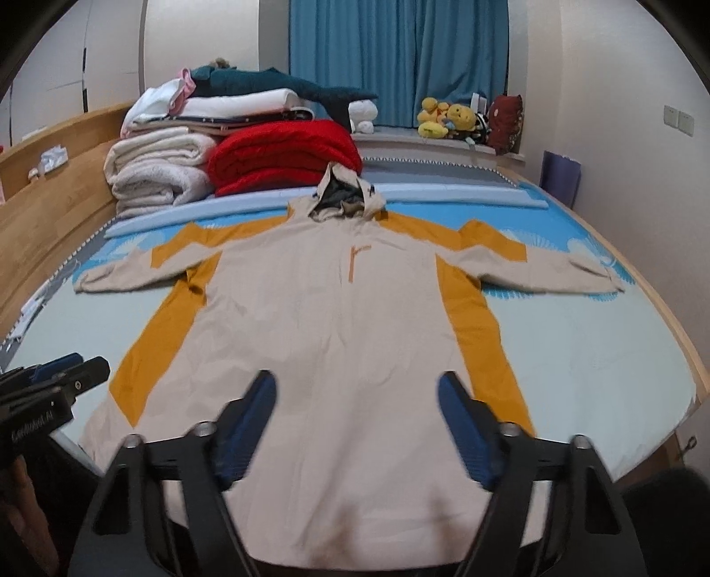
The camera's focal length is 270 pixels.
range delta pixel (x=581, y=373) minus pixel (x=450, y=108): -33.5 in
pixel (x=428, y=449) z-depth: 9.9 in
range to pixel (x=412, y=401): 11.7 in
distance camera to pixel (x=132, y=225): 29.1 in
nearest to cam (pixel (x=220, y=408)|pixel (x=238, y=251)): pixel (x=220, y=408)
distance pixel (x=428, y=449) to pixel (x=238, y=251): 20.2 in
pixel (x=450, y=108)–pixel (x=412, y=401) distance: 59.9 in
